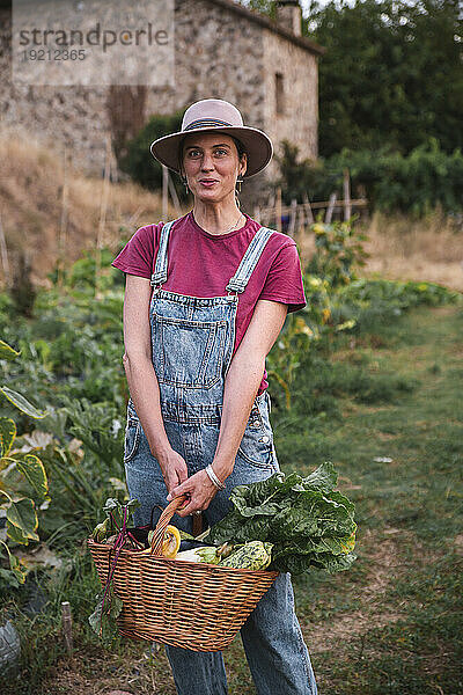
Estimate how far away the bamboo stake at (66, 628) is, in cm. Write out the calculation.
Opposite edges: (65, 601), (70, 655)
True size ≈ 19.9 cm
Size in pixels = sqrt((70 - 65)^2 + (655 - 601)^2) = 54 px
Focal length ≈ 730 px
Depth = focal length * true size / size in pixels = 730 * 19.9 / 54 = 269.0 cm
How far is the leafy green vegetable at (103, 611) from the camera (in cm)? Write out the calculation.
Opposite edges: (118, 598), (90, 627)
True size ≈ 10.5 cm
Size in pixels = sqrt((118 - 90)^2 + (627 - 598)^2) = 40 px
Depth = focal length * true size / size in pixels = 730 * 10.5 / 40 = 191.6 cm
